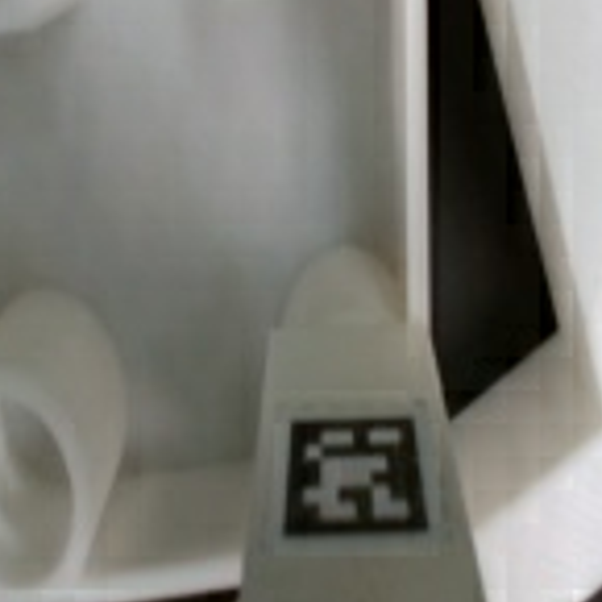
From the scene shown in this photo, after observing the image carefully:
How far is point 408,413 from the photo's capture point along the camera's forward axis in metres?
0.106

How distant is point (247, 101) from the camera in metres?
0.146

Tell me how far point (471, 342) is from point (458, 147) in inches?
1.08

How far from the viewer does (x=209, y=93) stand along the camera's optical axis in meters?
0.146

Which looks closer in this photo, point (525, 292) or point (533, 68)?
point (533, 68)

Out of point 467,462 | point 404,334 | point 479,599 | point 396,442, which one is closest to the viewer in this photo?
point 479,599

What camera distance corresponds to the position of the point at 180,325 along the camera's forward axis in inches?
6.15

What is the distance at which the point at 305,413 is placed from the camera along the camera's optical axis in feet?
0.357

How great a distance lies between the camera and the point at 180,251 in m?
0.153

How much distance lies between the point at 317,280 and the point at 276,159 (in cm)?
1.8

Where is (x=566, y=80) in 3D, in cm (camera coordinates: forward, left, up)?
(11.4, -4.7, 2.2)

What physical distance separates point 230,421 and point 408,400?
0.063 metres

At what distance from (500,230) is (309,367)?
0.057 m

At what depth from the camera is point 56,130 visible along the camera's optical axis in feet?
0.486

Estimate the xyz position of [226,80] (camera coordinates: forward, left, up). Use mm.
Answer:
(145, 16, 27)

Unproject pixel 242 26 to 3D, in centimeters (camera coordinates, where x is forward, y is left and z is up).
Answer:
(14.3, 1.2, 3.3)

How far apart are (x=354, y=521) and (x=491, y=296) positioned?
0.077m

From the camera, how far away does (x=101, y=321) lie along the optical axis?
0.157 meters

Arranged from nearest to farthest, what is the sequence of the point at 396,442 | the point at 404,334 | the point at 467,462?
the point at 396,442 < the point at 404,334 < the point at 467,462

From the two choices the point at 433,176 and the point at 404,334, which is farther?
the point at 433,176

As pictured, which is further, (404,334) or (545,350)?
(545,350)

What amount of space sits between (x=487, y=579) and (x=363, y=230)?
0.051 meters

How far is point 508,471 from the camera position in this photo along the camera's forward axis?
0.454 feet
